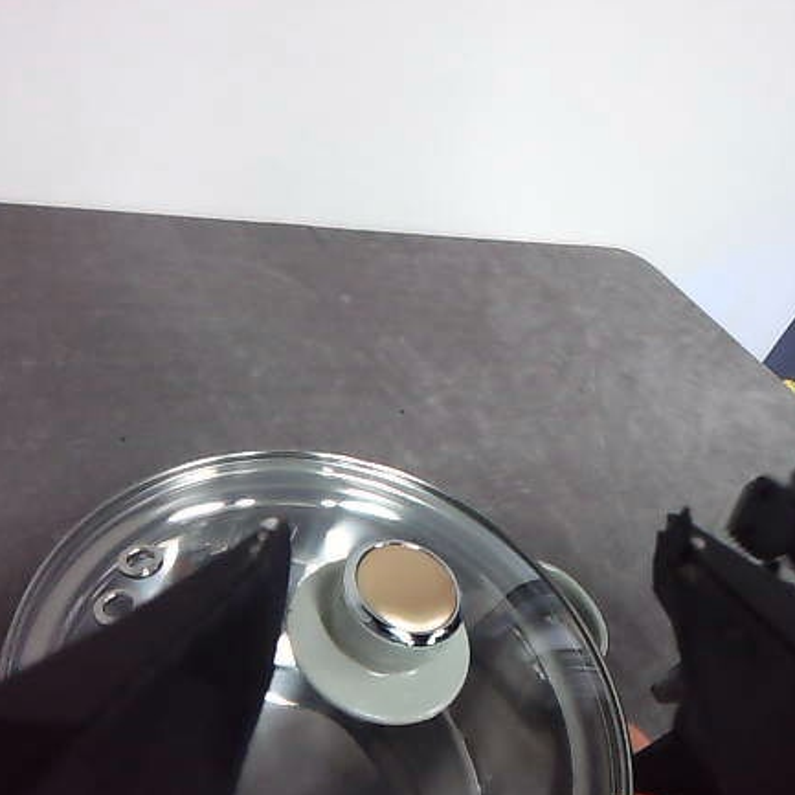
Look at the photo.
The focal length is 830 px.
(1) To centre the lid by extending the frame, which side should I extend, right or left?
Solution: left
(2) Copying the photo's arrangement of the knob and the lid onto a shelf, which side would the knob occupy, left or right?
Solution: right
